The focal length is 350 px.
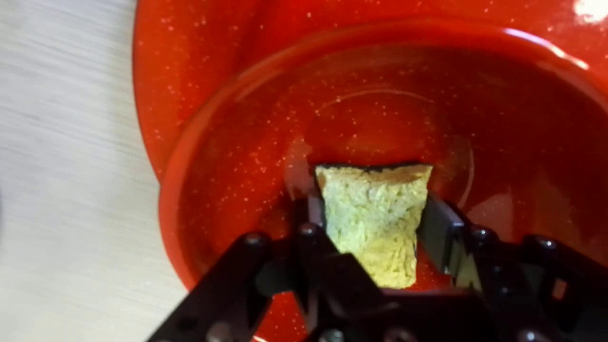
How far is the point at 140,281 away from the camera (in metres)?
0.24

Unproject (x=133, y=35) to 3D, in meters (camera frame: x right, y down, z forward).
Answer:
(-0.068, -0.054, 0.138)

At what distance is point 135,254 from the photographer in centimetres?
22.7

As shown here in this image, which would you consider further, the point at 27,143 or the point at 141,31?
the point at 27,143

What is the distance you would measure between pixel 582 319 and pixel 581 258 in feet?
0.06

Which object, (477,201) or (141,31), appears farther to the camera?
(477,201)

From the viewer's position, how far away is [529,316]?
0.258 feet

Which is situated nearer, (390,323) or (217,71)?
(390,323)

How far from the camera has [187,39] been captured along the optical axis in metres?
0.14

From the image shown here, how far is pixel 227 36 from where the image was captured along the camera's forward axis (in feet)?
0.45

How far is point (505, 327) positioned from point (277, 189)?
115 mm

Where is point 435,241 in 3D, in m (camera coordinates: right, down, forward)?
(0.054, 0.029, 0.144)

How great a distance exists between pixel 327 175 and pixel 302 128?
0.082 ft

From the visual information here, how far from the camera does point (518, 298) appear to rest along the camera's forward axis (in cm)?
8.6

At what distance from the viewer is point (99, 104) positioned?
0.551 feet

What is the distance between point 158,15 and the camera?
0.441 feet

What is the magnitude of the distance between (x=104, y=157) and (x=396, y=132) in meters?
0.15
